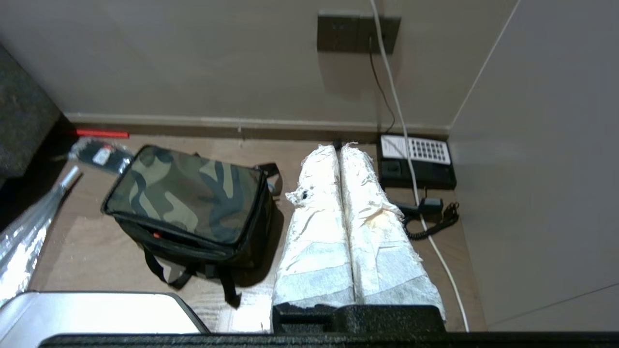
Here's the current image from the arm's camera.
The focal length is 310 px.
Operator: From the camera's point of view, is the point at (293,178) more than 200 centimeters away?
Options: No | Yes
Robot: No
Operator: From the camera's point of view, is the point at (162,28) more than 40 centimeters away?
Options: Yes | No
Robot: Yes
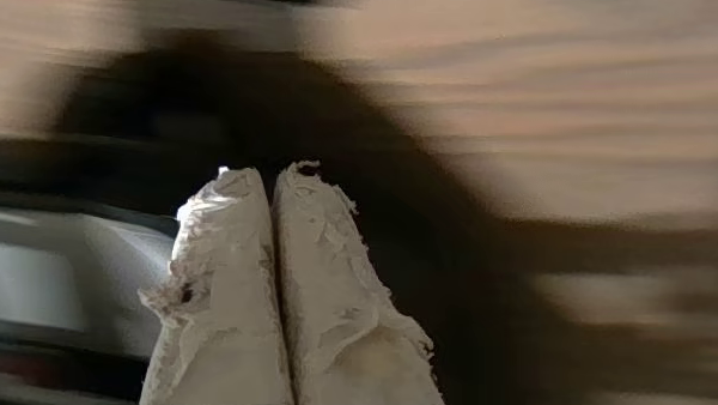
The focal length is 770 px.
Operator: From the camera's point of view, is the point at (695,295) more than 100 centimeters away?
Options: No | Yes
Robot: No
Operator: From the camera's point of view, is the point at (316,120) more than 80 centimeters away?
Options: Yes | No
Robot: No
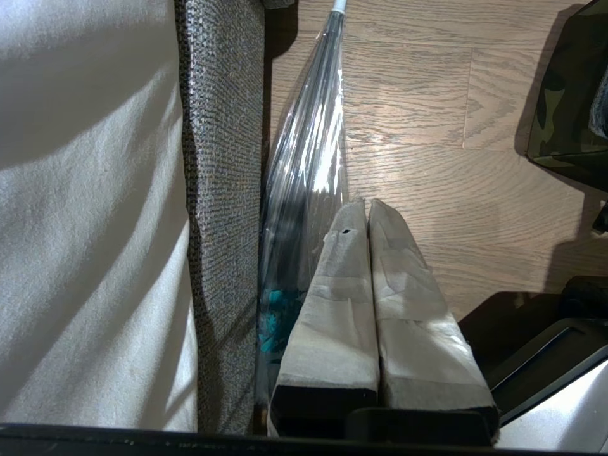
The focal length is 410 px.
Operator: From the camera's point of view, is the point at (378,186) more than 30 centimeters away?
Options: Yes | No
Robot: Yes
Operator: From the camera's point of view, is the point at (596,323) more than 80 centimeters away?
Options: No | Yes
Robot: No
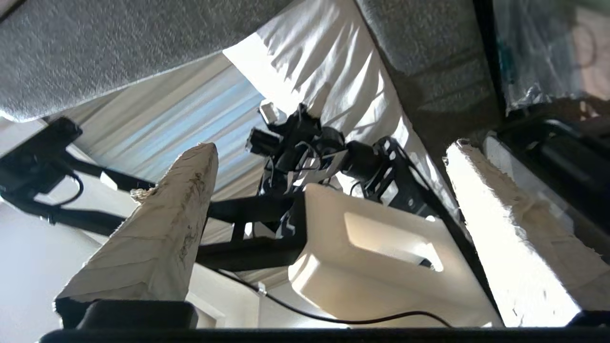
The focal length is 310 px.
Operator: From the camera's point of view, is the point at (543,25) more than 20 centimeters away?
Options: No | Yes
Robot: Yes
Operator: From the camera's point of view, is the point at (579,93) more than 100 centimeters away?
Options: Yes | No
Robot: No
